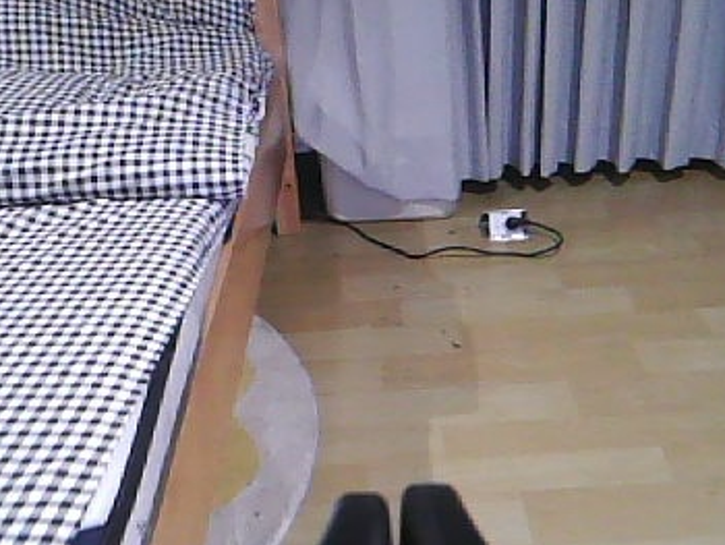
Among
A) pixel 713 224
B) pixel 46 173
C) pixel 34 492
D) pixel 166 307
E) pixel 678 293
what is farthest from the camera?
pixel 713 224

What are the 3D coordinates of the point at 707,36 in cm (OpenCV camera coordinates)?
(78.7, -53.8, 235.3)

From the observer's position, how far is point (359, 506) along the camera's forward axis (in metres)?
0.127

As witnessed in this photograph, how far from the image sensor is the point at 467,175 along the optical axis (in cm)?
246.0

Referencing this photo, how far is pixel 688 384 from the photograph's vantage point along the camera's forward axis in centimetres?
173.5

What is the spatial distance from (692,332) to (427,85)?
3.118 feet

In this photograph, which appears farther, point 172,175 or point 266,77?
point 266,77

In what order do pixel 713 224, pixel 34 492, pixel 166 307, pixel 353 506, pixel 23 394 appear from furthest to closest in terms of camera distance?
1. pixel 713 224
2. pixel 166 307
3. pixel 23 394
4. pixel 34 492
5. pixel 353 506

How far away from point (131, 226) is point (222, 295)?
0.154 m

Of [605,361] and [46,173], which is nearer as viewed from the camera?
[46,173]

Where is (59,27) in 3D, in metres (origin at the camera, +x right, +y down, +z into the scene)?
(-0.612, -0.494, 2.122)

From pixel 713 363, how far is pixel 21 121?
121.0 cm

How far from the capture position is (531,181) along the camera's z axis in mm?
2569

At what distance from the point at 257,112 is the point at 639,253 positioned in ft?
2.911

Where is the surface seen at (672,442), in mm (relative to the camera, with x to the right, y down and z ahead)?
(484, 266, 1589)

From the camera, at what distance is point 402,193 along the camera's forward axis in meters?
2.371

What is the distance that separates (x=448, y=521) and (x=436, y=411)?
1.623 metres

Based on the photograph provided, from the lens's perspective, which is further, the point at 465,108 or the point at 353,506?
the point at 465,108

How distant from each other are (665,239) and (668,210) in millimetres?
160

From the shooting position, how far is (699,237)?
224.3 centimetres

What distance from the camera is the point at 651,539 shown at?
4.575 feet

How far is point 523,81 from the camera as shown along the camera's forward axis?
2.433 meters

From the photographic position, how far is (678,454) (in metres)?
1.561
